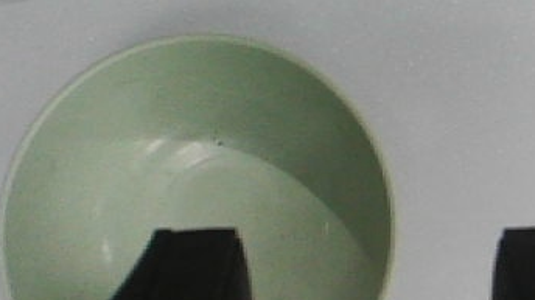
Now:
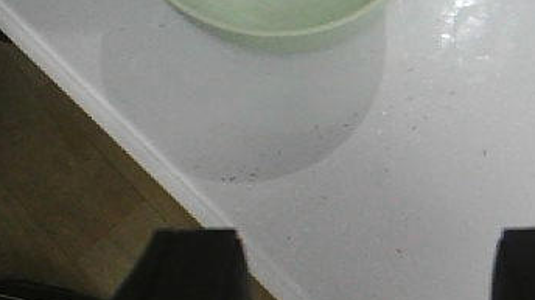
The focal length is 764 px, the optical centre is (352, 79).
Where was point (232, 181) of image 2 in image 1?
out of view
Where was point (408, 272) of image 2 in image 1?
out of view
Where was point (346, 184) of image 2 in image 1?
out of view
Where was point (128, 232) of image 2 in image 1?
hidden
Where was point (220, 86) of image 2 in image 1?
out of view
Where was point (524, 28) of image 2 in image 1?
out of view
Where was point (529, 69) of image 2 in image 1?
out of view
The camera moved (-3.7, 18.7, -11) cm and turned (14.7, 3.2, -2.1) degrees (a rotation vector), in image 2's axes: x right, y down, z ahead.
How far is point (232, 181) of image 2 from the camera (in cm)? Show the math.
In image 1: out of view, so can't triangulate
Depth by eye ≈ 34.6 cm
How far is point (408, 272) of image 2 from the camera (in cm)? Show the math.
In image 1: out of view, so can't triangulate
Depth by eye ≈ 33.4 cm
